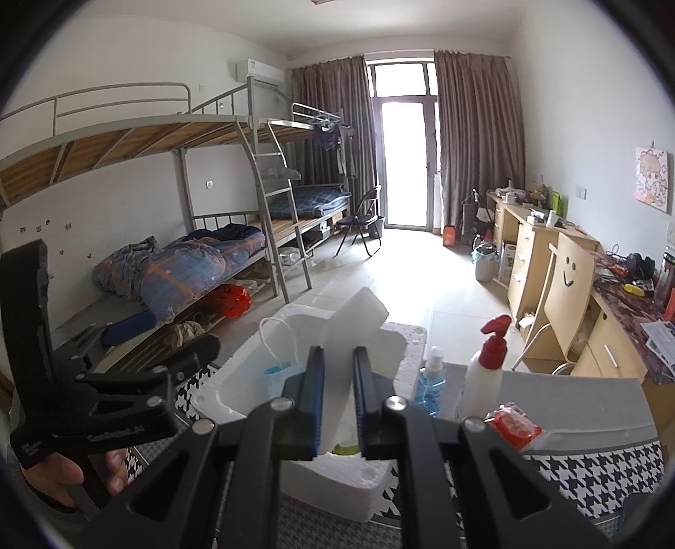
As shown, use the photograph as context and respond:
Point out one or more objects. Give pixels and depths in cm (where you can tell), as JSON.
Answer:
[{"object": "red trigger", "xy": [495, 346], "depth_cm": 20.2}, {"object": "bag", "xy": [281, 372]}, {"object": "red packet", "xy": [513, 427], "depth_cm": 24.3}, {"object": "yellowish-green scrap", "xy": [344, 449]}, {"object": "white sponge block", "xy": [359, 315], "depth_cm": 13.0}]

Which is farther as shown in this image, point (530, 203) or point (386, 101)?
point (386, 101)

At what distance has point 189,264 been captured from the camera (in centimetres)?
115.5

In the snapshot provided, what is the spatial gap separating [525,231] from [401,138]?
94.09 inches

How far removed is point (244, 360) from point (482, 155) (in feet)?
11.412

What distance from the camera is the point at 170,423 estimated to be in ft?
0.282

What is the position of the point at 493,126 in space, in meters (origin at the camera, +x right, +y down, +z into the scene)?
(1.939, -2.014, 2.322)

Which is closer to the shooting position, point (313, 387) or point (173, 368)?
point (313, 387)

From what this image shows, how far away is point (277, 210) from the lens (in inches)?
109.63

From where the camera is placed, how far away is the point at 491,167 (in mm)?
2614

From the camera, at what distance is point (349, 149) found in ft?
10.026

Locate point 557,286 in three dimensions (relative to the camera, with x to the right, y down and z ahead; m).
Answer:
(0.942, -0.004, 0.812)

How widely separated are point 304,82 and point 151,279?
3.547 metres

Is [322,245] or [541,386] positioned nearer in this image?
[541,386]

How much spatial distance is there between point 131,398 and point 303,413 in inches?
3.41

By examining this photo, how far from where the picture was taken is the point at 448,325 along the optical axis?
163.1 centimetres

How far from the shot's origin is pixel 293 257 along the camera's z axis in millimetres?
2233

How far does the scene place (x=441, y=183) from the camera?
9.899 ft
